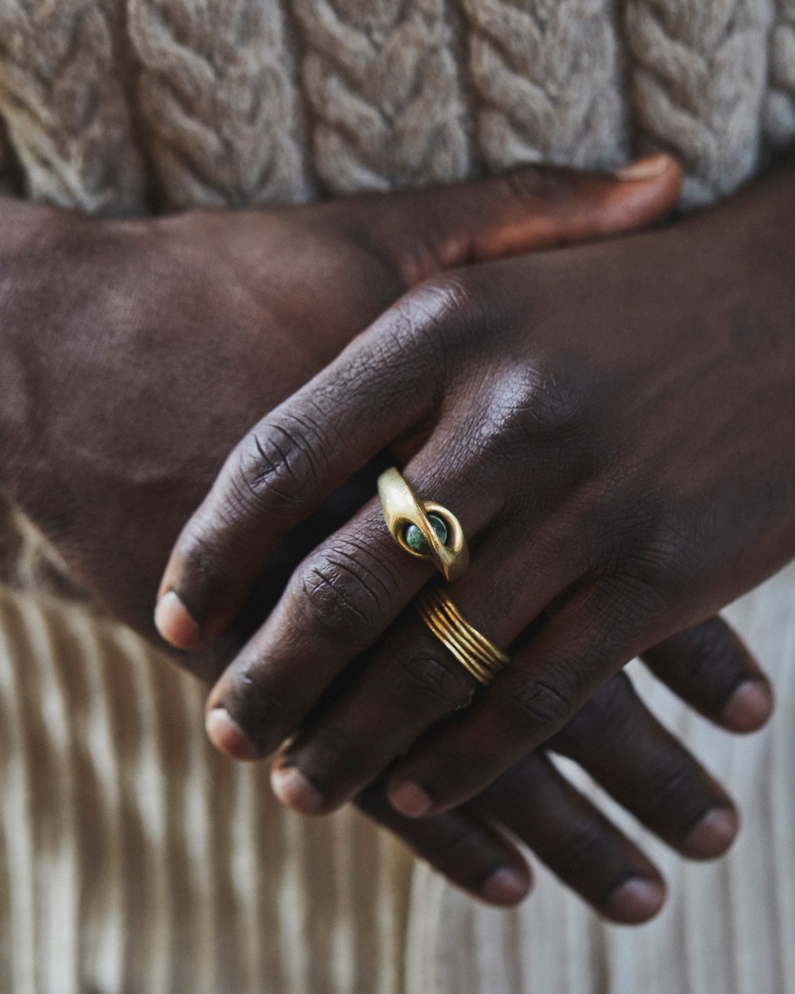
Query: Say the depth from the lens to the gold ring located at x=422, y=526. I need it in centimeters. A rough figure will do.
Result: Estimated at 26 cm.
